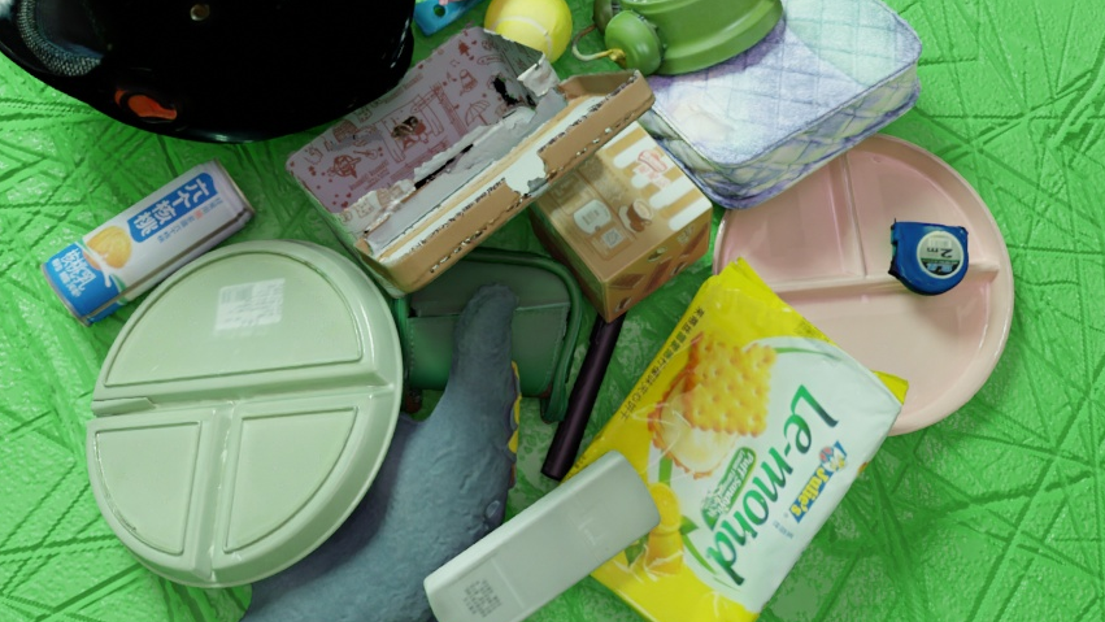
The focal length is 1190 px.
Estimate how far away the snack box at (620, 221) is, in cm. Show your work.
Opposite edges: (563, 264), (683, 170)
Physical size ≈ 10.7 cm
Size in the image = sqrt((683 - 563)^2 + (264 - 170)^2) = 152 px
Depth = focal length * physical size / size in the image = 1190 * 10.7 / 152 = 83.8 cm
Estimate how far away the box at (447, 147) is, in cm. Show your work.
Opposite edges: (374, 276), (636, 72)
Physical size ≈ 20.8 cm
Size in the image = sqrt((636 - 374)^2 + (276 - 72)^2) = 332 px
Depth = focal length * physical size / size in the image = 1190 * 20.8 / 332 = 74.6 cm
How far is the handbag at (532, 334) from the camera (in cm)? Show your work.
Opposite edges: (394, 313), (586, 313)
Physical size ≈ 13.3 cm
Size in the image = 586 - 394 = 192 px
Depth = focal length * physical size / size in the image = 1190 * 13.3 / 192 = 82.4 cm
